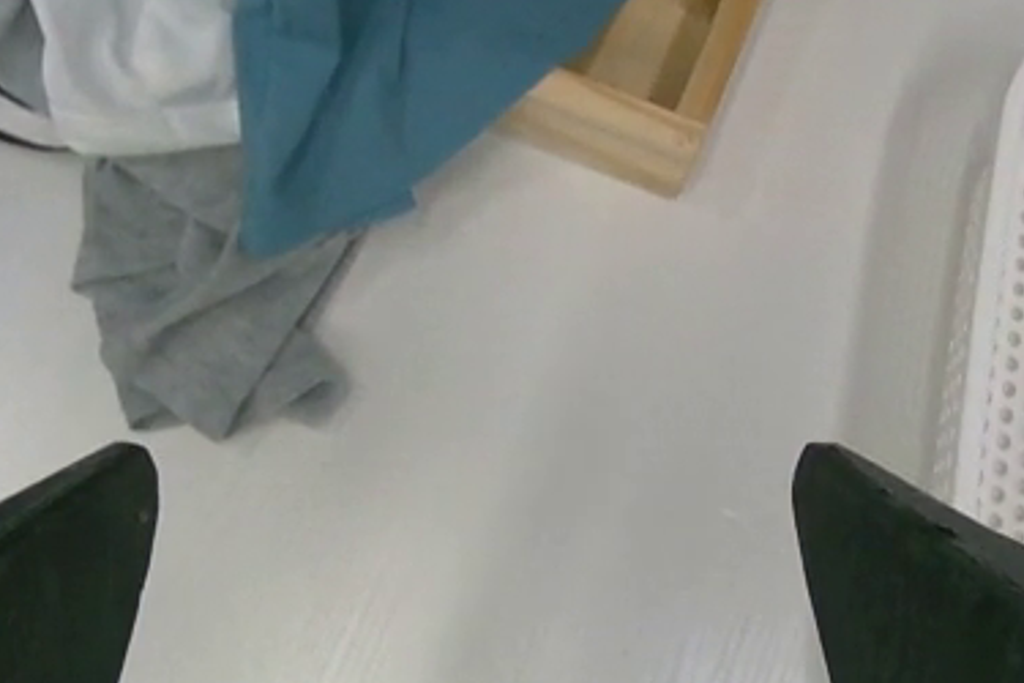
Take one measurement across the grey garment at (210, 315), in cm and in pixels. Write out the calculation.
Actual span ≈ 11.9 cm
Edge pixels: (204, 432), (220, 148)
Span in pixels = √((220 - 204)² + (432 - 148)²) = 284 px
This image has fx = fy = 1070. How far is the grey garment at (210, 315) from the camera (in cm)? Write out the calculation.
Distance = focal length × actual span / span in pixels = 1070 × 11.9 / 284 = 44.8 cm
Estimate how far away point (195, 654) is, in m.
0.445
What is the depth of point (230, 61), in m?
0.426
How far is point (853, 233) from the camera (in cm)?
49.9
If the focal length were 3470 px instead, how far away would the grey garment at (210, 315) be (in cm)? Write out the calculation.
Distance = focal length × actual span / span in pixels = 3470 × 11.9 / 284 = 145.4 cm
